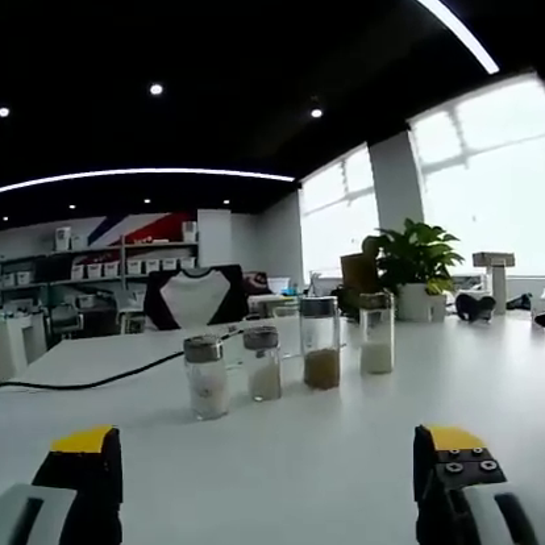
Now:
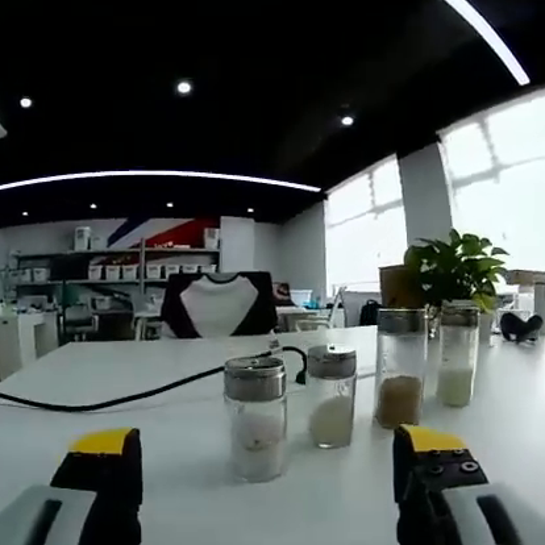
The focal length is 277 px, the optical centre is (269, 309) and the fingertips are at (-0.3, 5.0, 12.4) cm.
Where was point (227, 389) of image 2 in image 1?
[186, 355]
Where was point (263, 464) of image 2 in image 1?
[213, 405]
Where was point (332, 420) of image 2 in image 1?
[265, 380]
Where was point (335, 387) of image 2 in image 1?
[266, 357]
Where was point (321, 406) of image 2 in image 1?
[258, 371]
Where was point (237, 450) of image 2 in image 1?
[195, 399]
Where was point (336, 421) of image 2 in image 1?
[268, 383]
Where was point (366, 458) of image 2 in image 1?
[299, 411]
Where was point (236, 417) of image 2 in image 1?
[193, 376]
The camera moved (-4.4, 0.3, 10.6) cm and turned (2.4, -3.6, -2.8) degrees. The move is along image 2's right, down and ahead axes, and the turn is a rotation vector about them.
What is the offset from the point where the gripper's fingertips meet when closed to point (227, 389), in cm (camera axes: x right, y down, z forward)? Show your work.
Same point in image 1: (186, 355)
Lens distortion: small
Without the rotation = (186, 355) rotated by (-2.4, 3.6, 2.8) degrees = (202, 362)
Parallax in y = 362 - 389 = -27 px
Pixels from centre = 362 - 309 = 53 px
Depth = (focal length * move down - pixels from centre * move ahead) / parallax = (277 * 0.3 - 53 * 10.6) / (-27) = (83.1 - 561.8) / (-27) = -478.7 / (-27) = 17.7 cm
Right of the camera: about -2.8 cm
Down from the camera: about 5.3 cm
Offset = (right, down, depth) - fingertips = (-2.8, 5.3, 17.7) - (-0.3, 5.0, 12.4) = (-2.5, 0.3, 5.3) cm
Between the fingers? no
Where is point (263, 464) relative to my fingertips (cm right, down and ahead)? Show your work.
Same point in image 1: (213, 405)
Lens distortion: too large to triangulate
Depth: about 17.5 cm
Right of the camera: about -0.4 cm
Down from the camera: about 11.0 cm
Offset = (right, down, depth) - fingertips = (-0.4, 11.0, 17.5) - (-0.3, 5.0, 12.4) = (-0.1, 6.0, 5.1) cm
Between the fingers? no
